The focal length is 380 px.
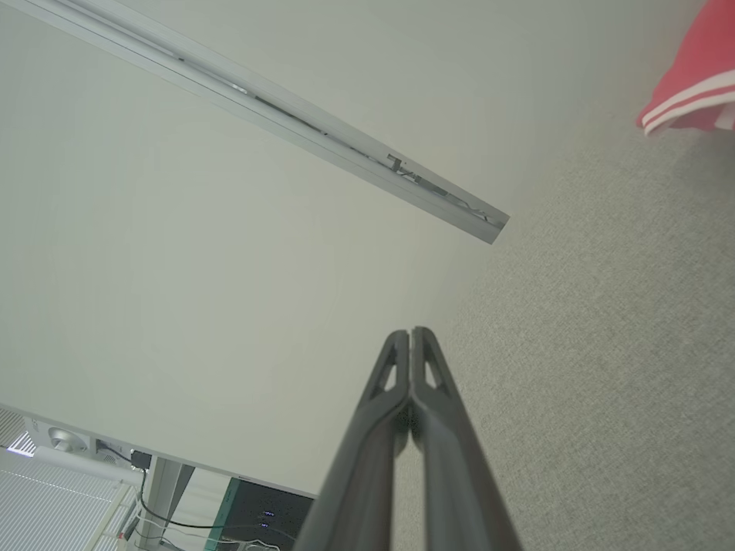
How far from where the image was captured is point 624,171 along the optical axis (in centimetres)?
25.5

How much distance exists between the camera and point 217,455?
111.8 cm

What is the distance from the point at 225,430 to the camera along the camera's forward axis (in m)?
1.072

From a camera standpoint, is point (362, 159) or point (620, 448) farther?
point (362, 159)

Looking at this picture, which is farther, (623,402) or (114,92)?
(114,92)

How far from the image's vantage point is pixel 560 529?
0.184 metres

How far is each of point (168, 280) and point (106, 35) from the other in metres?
0.457

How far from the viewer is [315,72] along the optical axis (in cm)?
69.8

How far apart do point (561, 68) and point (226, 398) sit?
41.39 inches

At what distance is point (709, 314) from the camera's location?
15.6 cm

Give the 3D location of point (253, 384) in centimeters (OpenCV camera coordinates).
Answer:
(-29.6, 28.4, 100.2)

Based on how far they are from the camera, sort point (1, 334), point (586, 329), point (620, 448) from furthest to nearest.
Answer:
point (1, 334) > point (586, 329) > point (620, 448)

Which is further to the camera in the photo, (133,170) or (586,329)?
(133,170)

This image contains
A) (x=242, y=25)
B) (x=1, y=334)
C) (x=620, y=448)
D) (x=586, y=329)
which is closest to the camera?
(x=620, y=448)

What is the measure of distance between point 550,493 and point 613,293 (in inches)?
4.92

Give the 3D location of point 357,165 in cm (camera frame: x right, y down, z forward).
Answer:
(-1.8, -21.2, 75.1)

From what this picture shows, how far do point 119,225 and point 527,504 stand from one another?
0.906 metres

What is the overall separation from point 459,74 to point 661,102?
542 millimetres

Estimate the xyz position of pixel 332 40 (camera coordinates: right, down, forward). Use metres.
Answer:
(-0.057, -0.395, 0.672)

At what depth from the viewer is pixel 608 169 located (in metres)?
0.275

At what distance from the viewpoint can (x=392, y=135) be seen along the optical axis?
0.726 metres

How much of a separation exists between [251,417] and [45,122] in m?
0.780

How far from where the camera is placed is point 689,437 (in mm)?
143
